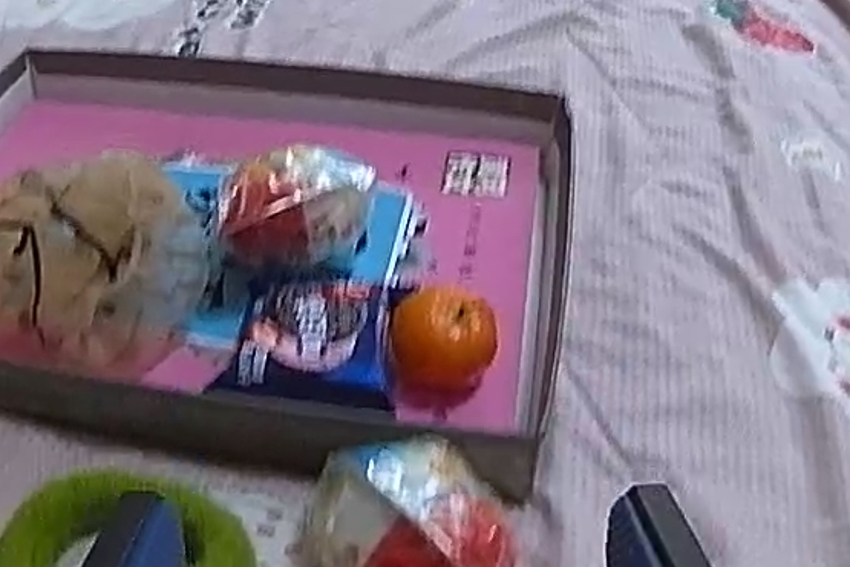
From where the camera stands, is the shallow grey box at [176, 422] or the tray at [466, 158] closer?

The shallow grey box is closer to the camera.

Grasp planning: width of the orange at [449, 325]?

Somewhere near 3.8 centimeters.

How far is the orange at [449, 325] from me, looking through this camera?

The orange at [449, 325] sits about 33.0 centimeters away.

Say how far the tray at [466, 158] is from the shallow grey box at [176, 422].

The distance is about 21.0 centimeters.

